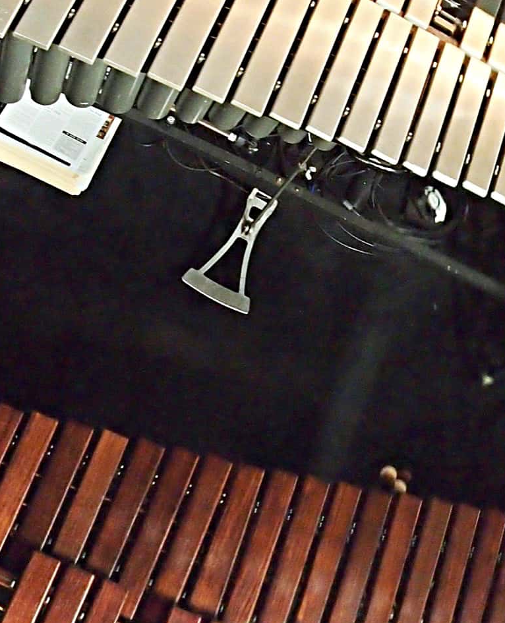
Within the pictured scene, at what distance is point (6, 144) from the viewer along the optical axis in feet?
9.57

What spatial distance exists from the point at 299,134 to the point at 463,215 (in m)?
0.86

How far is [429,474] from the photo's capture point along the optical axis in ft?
10.0

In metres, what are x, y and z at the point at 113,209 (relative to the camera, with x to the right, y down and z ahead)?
(-0.36, -0.26, 3.02)

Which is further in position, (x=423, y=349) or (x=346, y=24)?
(x=423, y=349)

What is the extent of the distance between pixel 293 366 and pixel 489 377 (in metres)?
0.56

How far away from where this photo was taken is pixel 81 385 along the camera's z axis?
289 cm

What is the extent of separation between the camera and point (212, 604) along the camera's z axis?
89.7 inches

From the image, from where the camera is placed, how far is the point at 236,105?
88.6 inches

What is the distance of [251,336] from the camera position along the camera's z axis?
3.03 meters

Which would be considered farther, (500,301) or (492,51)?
(500,301)

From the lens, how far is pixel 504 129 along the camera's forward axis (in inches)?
98.3

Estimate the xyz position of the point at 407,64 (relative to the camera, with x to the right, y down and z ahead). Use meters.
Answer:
(0.32, -0.51, 2.42)

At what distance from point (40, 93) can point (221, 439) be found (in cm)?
104

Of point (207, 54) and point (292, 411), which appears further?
point (292, 411)

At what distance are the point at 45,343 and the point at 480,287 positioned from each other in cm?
120

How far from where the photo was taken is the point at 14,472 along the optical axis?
7.48 feet

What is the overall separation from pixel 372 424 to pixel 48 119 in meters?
1.15

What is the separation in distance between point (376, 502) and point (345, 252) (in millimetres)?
903

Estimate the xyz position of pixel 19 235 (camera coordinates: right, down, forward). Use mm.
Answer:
(-591, -193, 2939)

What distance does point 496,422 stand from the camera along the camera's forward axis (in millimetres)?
3152
